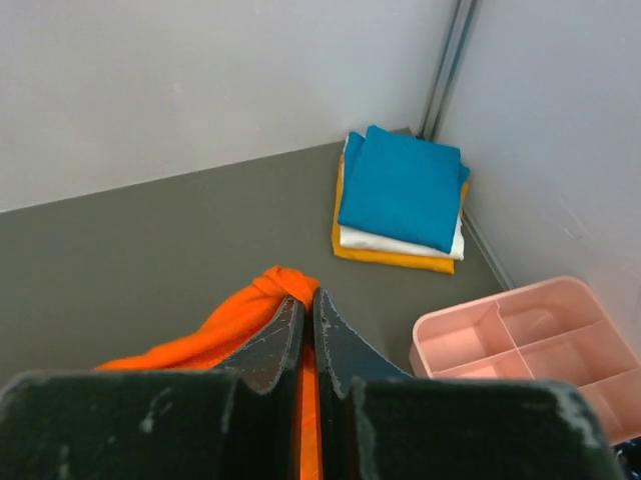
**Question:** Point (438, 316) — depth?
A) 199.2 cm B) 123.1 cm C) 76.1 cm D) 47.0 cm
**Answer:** D

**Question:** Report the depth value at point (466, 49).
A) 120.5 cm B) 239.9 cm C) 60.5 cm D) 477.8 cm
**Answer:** C

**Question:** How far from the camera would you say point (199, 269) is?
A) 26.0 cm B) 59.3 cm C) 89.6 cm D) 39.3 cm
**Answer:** B

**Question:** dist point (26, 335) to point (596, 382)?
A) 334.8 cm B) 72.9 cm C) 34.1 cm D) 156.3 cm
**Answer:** B

